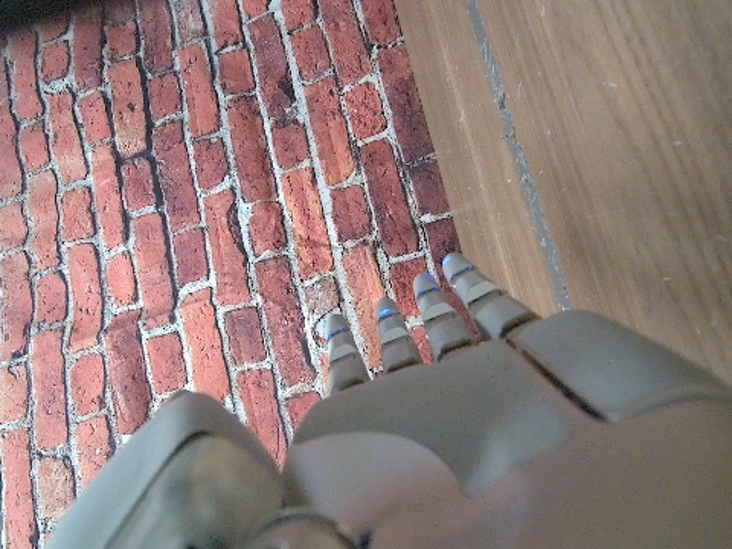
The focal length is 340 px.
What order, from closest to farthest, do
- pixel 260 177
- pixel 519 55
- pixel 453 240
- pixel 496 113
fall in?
pixel 519 55, pixel 496 113, pixel 453 240, pixel 260 177

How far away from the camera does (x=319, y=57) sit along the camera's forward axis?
59.3 centimetres

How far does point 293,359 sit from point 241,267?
16.0 centimetres

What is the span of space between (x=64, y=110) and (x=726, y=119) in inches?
34.90

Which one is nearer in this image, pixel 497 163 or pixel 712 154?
pixel 712 154

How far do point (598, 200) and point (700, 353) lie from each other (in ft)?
0.26

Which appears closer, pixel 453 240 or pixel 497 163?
pixel 497 163

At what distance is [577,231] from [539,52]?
0.10 metres

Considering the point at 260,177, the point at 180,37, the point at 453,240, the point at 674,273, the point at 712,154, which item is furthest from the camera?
the point at 180,37

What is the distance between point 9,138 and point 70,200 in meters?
0.20

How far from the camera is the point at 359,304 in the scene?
1.698 ft

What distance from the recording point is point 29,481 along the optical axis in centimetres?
51.2

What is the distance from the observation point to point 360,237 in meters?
0.53

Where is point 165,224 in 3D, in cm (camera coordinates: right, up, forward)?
(-34.3, 7.7, 57.0)

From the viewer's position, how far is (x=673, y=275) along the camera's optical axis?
147mm

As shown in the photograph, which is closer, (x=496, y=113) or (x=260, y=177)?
(x=496, y=113)

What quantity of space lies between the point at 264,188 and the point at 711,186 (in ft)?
1.77

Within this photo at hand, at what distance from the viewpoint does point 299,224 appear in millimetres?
549

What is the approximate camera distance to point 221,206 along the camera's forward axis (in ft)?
1.85

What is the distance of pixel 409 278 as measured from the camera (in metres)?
0.52

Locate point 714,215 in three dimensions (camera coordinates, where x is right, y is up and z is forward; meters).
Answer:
(0.123, 0.019, 0.125)

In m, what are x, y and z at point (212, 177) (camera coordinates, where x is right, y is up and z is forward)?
(-0.262, 0.151, 0.574)

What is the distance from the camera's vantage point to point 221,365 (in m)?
0.53
